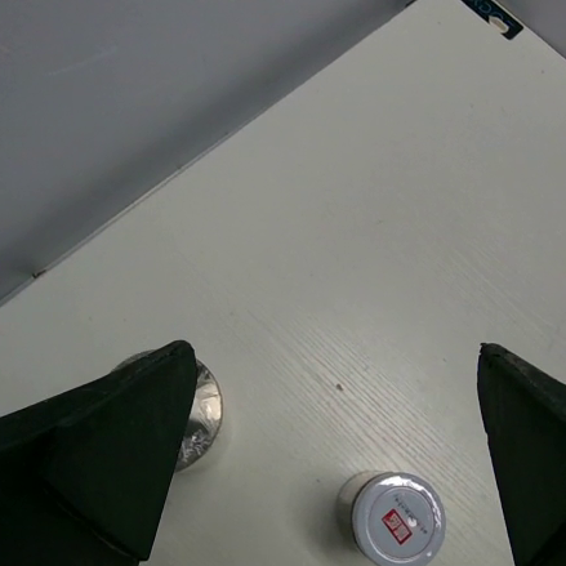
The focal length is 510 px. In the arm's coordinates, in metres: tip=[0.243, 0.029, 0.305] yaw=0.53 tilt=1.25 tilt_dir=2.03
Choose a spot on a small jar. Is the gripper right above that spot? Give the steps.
Small jar: at (392, 513)
Where the gripper would land: (271, 438)
Offset right in the picture ≈ 0.076 m
Offset up in the picture ≈ -0.055 m
Picture right, in the arm's axes = (cos(yaw), sin(yaw)) = (cos(0.53), sin(0.53)) = (0.863, 0.506)
Picture up, in the arm's axes = (-sin(yaw), cos(yaw)) = (-0.506, 0.863)
Move = offset right · picture right + offset up · picture up = 0.076 · (0.863, 0.506) + (-0.055) · (-0.506, 0.863) = (0.093, -0.009) m
Goal = tip + move = (0.243, 0.029) + (0.093, -0.009) = (0.336, 0.020) m
Length of the move = √(0.093² + (-0.009)²) = 0.093 m
Lined up (within 0.02 m)? 0.093 ≥ 0.02, so no
